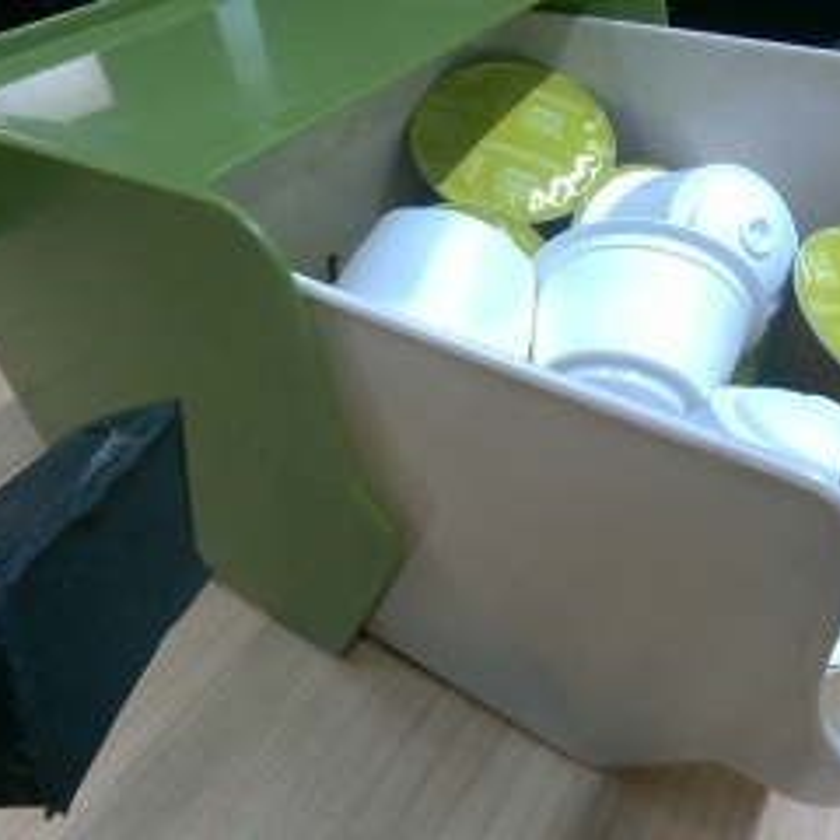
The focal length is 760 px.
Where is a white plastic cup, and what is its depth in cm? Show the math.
Pixel: (439, 267)
Endpoints: (367, 239), (534, 301)
Span in pixels = √((534 − 367)² + (301 − 239)²) = 178 px
Actual span ≈ 3.9 cm
Depth = focal length × actual span / span in pixels = 760 × 3.9 / 178 = 16.7 cm
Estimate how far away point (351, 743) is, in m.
0.18
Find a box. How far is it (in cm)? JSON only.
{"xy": [145, 155], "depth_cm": 12.3}
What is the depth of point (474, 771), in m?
0.17
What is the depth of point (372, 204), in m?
0.20
